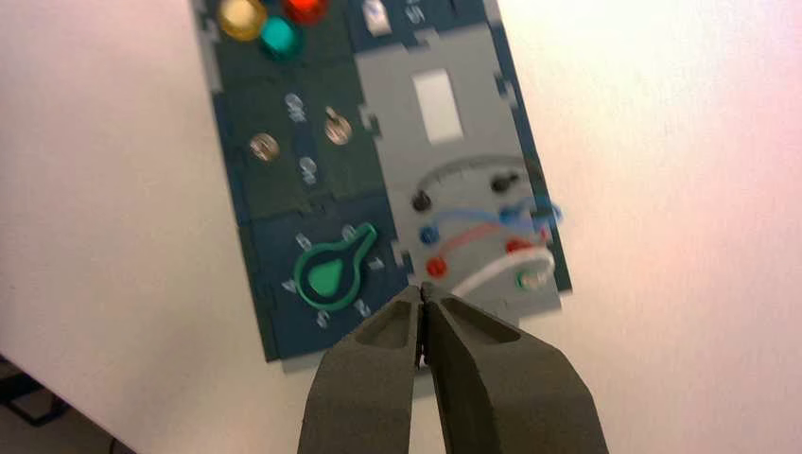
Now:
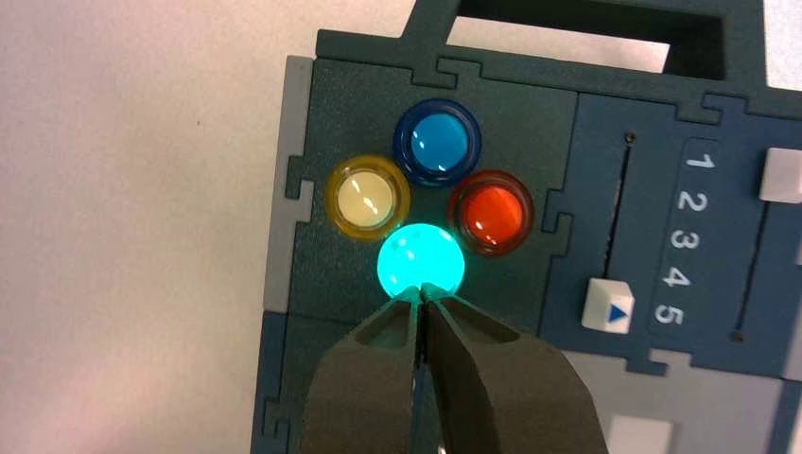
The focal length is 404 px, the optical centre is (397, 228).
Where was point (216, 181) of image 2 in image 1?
[178, 99]
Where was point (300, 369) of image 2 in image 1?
[236, 115]
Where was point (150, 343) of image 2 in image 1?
[166, 217]
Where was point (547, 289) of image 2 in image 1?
[347, 24]
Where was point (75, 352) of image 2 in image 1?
[119, 243]
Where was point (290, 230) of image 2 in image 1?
[208, 45]
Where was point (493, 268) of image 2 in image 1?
[315, 24]
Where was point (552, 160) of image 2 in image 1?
out of view
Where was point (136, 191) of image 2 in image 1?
[132, 124]
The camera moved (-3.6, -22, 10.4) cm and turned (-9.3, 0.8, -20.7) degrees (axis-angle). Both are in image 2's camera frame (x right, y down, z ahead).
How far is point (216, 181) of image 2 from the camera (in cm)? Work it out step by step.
Match in image 1: (178, 99)
Lens distortion: small
Corrected for the turn = (178, 99) rotated by (9.3, -0.8, 20.7) degrees = (229, -57)
Parallax in y = -57 - 181 = -238 px
Pixels from centre = -57 - 228 = -285 px
Depth = (focal length * move down - pixels from centre * move ahead) / parallax = (404 * (-22) - (-285) * 10.4) / (-238) = (-8888 - (-2964)) / (-238) = -5924 / (-238) = 24.9 cm
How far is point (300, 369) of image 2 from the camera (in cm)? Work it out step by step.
Match in image 1: (236, 115)
Lens distortion: small
Corrected for the turn = (236, 115) rotated by (9.3, -0.8, 20.7) degrees = (284, -16)
Parallax in y = -16 - 369 = -385 px
Pixels from centre = -16 - 228 = -244 px
Depth = (focal length * move down - pixels from centre * move ahead) / parallax = (404 * (-22) - (-244) * 10.4) / (-385) = (-8888 - (-2537.6)) / (-385) = -6350.4 / (-385) = 16.5 cm
